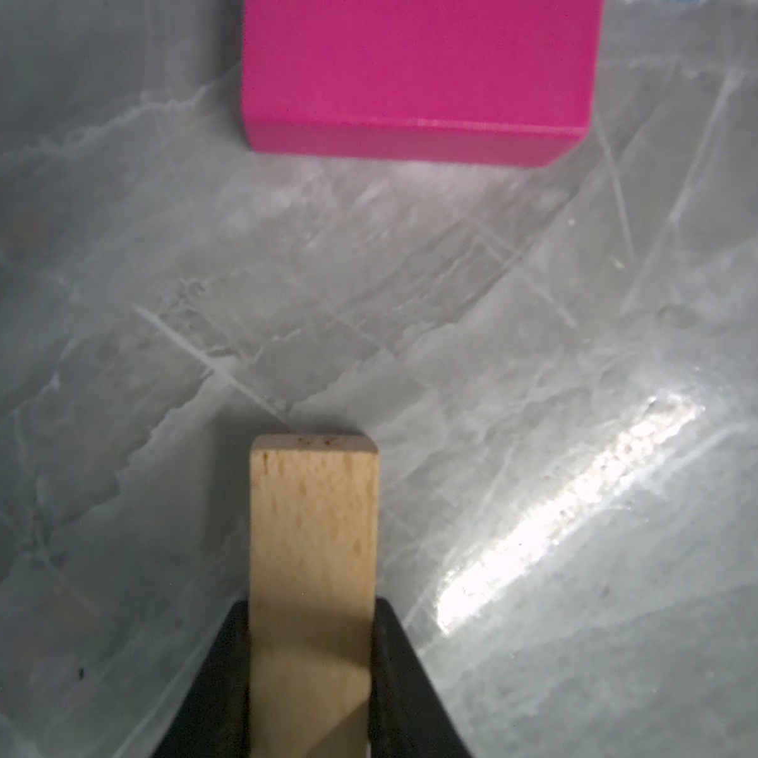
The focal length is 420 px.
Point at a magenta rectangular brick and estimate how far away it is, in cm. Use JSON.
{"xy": [406, 80], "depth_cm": 6.9}
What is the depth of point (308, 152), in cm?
8.3
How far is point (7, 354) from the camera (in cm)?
9.0
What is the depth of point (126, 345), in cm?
9.0
